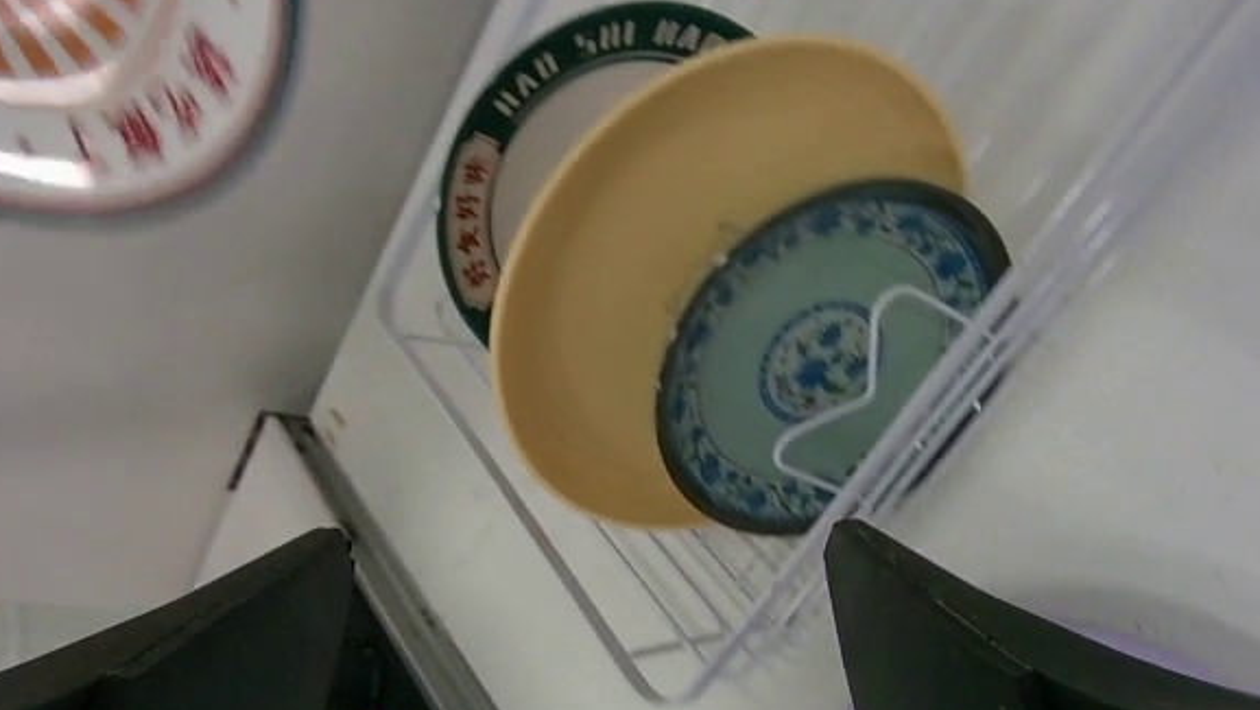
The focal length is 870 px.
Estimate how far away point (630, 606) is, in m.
0.481
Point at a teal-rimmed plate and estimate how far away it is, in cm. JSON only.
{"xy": [573, 75], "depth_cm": 34.2}
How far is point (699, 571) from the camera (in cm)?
45.1
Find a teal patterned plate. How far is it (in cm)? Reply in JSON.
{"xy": [771, 341], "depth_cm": 31.3}
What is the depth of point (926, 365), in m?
0.329
